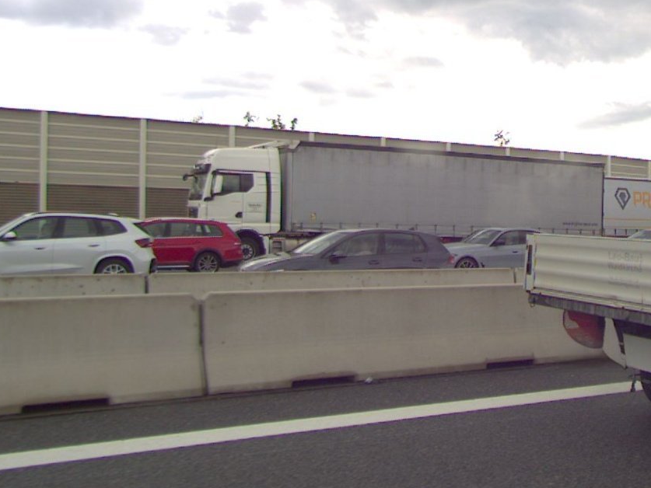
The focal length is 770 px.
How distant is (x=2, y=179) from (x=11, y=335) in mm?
30463

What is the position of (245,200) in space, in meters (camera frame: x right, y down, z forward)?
(-2.48, -1.38, 25.42)

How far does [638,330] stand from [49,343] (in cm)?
459

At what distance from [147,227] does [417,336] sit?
14695 millimetres

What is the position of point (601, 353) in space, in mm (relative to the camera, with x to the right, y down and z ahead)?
(1180, 456, 3156)

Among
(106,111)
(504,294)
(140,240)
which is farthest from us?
(106,111)

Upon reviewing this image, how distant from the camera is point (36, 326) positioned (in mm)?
6223

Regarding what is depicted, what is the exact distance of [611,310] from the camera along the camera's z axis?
3.16 metres

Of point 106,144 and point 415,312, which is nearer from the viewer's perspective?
point 415,312

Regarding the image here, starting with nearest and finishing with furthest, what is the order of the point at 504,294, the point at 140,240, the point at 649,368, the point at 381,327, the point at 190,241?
the point at 381,327 < the point at 504,294 < the point at 649,368 < the point at 140,240 < the point at 190,241

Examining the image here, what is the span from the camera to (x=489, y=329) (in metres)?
2.90

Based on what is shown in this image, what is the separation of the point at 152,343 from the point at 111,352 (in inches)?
12.3

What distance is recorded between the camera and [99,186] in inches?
1406

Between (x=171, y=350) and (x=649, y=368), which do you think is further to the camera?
(x=171, y=350)

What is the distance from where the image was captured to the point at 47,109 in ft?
115

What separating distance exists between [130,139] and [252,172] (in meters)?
12.7

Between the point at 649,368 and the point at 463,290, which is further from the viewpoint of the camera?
the point at 649,368

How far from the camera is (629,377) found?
127 inches

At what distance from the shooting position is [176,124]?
37.0 m

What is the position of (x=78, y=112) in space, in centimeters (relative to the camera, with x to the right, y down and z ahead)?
(-1062, -560, 3553)

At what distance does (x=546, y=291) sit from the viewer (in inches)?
119

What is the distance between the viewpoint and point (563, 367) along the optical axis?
3.44m

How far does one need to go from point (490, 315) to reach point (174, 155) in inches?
1383
